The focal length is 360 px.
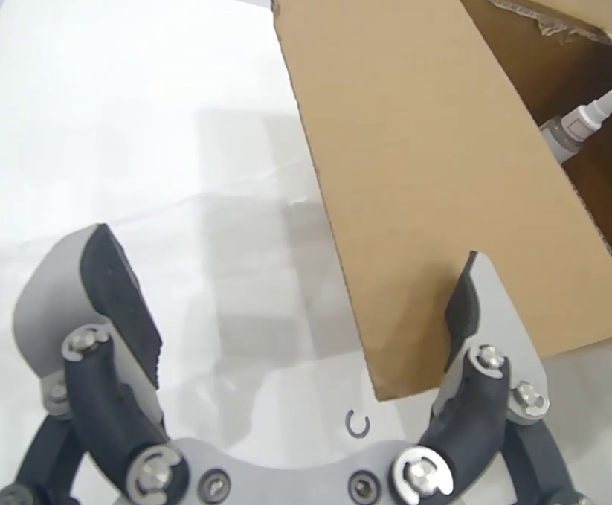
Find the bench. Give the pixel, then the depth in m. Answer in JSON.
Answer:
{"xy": [102, 104], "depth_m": 0.272}

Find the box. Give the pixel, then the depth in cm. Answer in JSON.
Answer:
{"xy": [400, 141], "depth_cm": 15.0}

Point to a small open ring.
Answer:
[355, 424]

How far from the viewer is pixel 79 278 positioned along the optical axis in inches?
3.20

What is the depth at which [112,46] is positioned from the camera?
29.8 centimetres

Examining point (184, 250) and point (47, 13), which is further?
point (47, 13)

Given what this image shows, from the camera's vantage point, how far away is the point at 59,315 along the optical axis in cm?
7.9

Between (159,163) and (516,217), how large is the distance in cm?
24.3

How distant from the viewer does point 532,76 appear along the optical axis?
1.060 feet

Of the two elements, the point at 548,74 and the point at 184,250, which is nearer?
the point at 184,250

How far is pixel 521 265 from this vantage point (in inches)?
5.45

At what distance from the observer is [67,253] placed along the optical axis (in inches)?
3.37

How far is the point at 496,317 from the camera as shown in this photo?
0.315ft

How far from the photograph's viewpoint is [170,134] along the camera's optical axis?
285mm

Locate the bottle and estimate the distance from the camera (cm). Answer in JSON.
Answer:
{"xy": [581, 124], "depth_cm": 29.8}

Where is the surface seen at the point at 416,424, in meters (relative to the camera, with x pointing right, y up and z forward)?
(0.079, -0.124, 0.261)

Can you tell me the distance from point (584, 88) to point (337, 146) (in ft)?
1.156

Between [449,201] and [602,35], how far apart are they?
306mm

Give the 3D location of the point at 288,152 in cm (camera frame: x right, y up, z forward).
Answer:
(-1.5, 9.2, 32.3)

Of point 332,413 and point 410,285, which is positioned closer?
point 410,285

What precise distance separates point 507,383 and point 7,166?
11.92 inches
